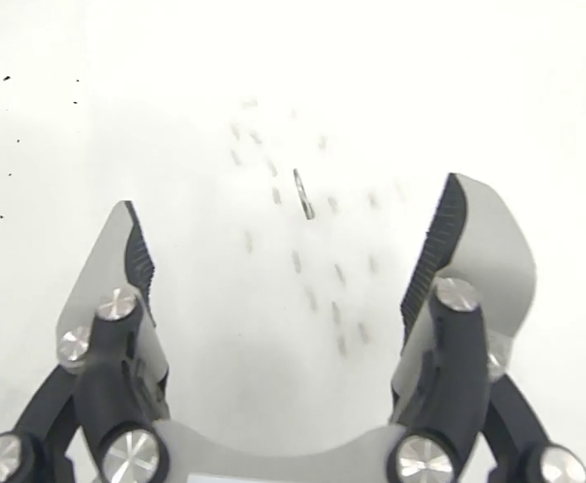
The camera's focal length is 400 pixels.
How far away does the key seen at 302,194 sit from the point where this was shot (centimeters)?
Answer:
About 17.0cm.
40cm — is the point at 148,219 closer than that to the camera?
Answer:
Yep.
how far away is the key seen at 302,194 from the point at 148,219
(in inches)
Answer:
About 2.7in.
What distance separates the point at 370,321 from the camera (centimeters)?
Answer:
About 15.9cm.
